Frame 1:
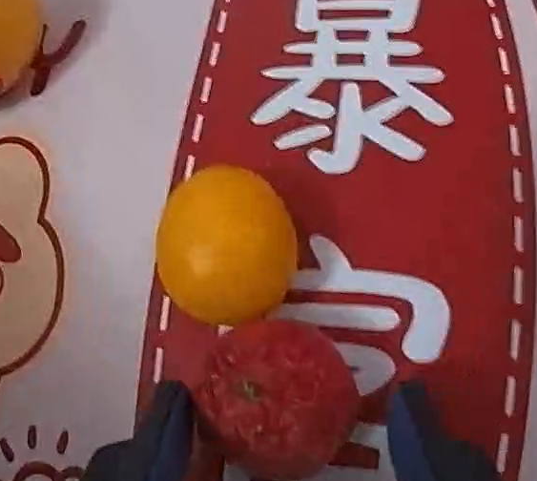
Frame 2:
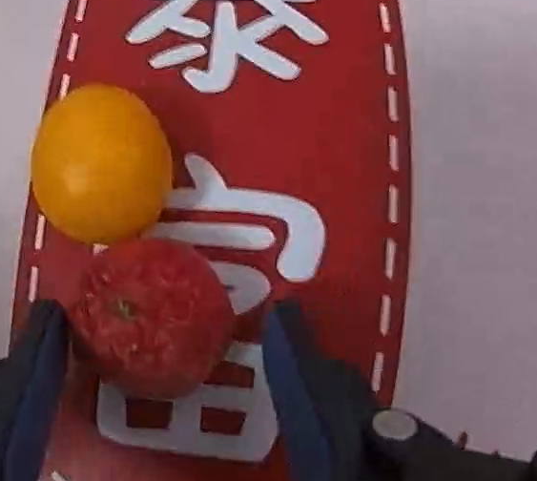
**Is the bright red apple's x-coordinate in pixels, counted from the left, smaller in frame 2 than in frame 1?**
yes

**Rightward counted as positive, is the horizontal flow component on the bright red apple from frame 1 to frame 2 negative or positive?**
negative

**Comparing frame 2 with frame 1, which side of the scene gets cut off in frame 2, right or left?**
left

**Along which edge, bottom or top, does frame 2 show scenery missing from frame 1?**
bottom

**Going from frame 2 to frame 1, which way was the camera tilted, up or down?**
up

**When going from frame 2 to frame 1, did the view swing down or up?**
up

